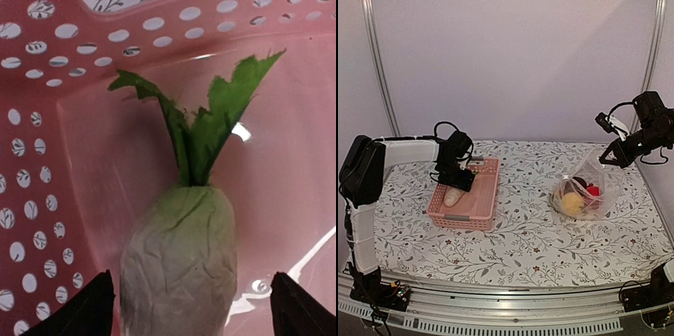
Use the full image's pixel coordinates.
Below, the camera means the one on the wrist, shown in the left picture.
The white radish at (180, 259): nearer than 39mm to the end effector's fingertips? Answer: Yes
